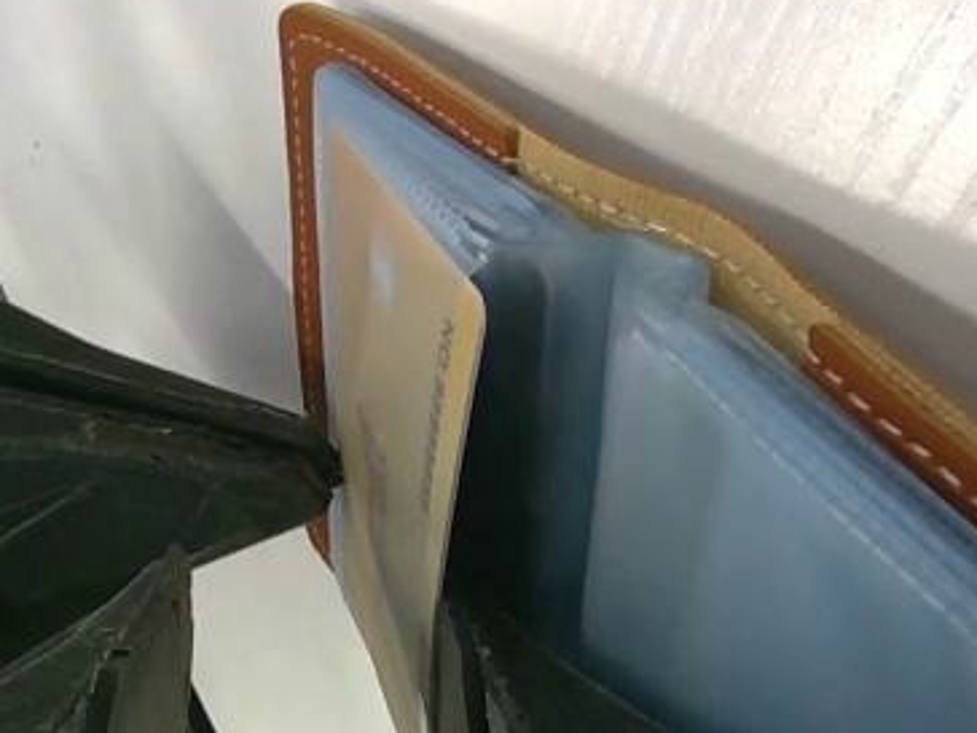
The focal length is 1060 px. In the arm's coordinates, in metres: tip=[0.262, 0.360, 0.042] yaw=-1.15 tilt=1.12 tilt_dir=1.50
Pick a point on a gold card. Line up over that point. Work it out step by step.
Gold card: at (406, 315)
Where the gripper would land: (379, 558)
Gap right in the image ~ 0.012 m
Gap up in the image ~ 0.041 m
Image right, in the arm's axes = (cos(yaw), sin(yaw)) = (cos(-1.15), sin(-1.15)) = (0.408, -0.913)
Image up, in the arm's axes = (-sin(yaw), cos(yaw)) = (0.913, 0.408)
Move = gap right * image right + gap up * image up = 0.012 * (0.408, -0.913) + 0.041 * (0.913, 0.408) = (0.042, 0.006) m
Target = tip + move = (0.262, 0.360) + (0.042, 0.006) = (0.304, 0.366) m
Length of the move = sqrt(0.042**2 + 0.006**2) = 0.042 m
Lined up before the move (within 0.02 m)? 0.042 >= 0.02, so no
